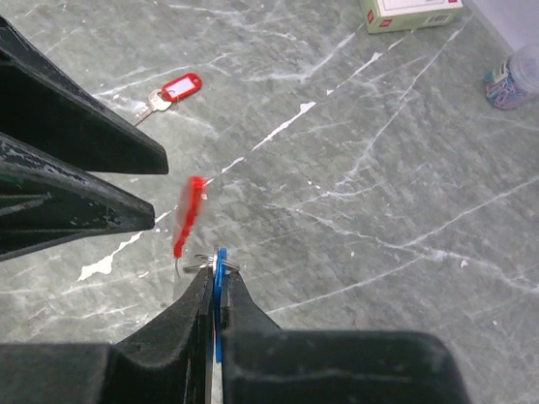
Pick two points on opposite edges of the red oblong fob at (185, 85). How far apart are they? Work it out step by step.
True span ≈ 4.9 cm
Endpoints: (162, 97), (200, 78)
Apparent span = √((200 - 162)² + (97 - 78)²) = 42 px
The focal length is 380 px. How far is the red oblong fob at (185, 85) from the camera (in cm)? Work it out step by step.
Distance = focal length × true span / apparent span = 380 × 4.9 / 42 = 44.3 cm
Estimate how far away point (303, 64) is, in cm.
45.5
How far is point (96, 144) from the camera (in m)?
0.158
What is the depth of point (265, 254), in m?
0.411
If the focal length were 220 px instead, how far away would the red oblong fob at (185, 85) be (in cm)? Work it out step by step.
Distance = focal length × true span / apparent span = 220 × 4.9 / 42 = 25.7 cm
